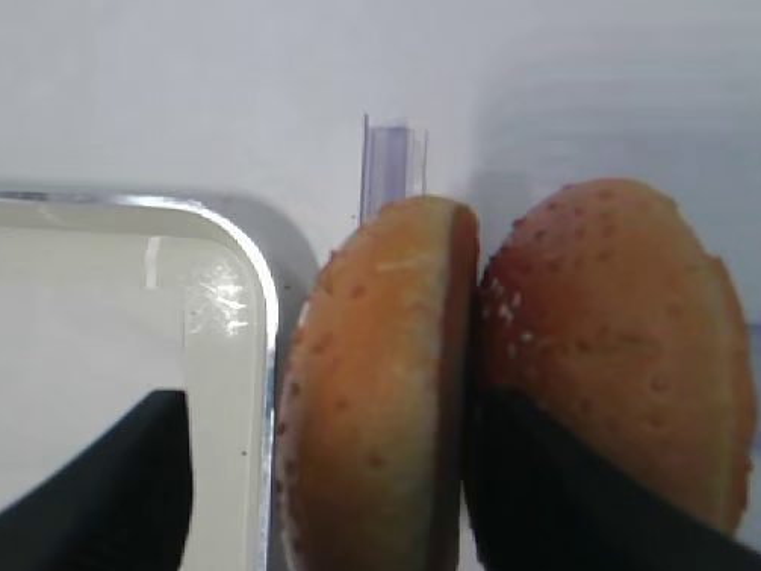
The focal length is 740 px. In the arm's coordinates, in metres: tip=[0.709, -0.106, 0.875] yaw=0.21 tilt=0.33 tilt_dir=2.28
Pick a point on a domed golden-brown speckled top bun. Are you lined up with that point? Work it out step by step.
Domed golden-brown speckled top bun: at (368, 480)
Going straight down, the gripper lands at: (334, 438)
Error right in the image: about 0.008 m
Error up in the image: about 0.002 m
Image right, in the arm's axes = (cos(yaw), sin(yaw)) = (cos(0.21), sin(0.21)) = (0.978, 0.208)
Image up, in the arm's axes = (-sin(yaw), cos(yaw)) = (-0.208, 0.978)
Move = error right * image right + error up * image up = 0.008 * (0.978, 0.208) + 0.002 * (-0.208, 0.978) = (0.007, 0.004) m
Goal = tip + move = (0.709, -0.106) + (0.007, 0.004) = (0.716, -0.102) m
Length of the move = sqrt(0.007^2 + 0.004^2) = 0.008 m
Lined up (within 0.02 m)? 0.008 < 0.02, so yes
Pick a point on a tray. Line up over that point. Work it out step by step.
Tray: at (18, 317)
Going straight down, the gripper lands at: (334, 438)
Error right in the image: about -0.108 m
Error up in the image: about 0.007 m
Image right, in the arm's axes = (cos(yaw), sin(yaw)) = (cos(0.21), sin(0.21)) = (0.978, 0.208)
Image up, in the arm's axes = (-sin(yaw), cos(yaw)) = (-0.208, 0.978)
Move = error right * image right + error up * image up = -0.108 * (0.978, 0.208) + 0.007 * (-0.208, 0.978) = (-0.107, -0.016) m
Goal = tip + move = (0.709, -0.106) + (-0.107, -0.016) = (0.602, -0.122) m
Length of the move = sqrt((-0.107)^2 + (-0.016)^2) = 0.108 m
Lined up to begin with (within 0.02 m)? 0.108 >= 0.02, so no
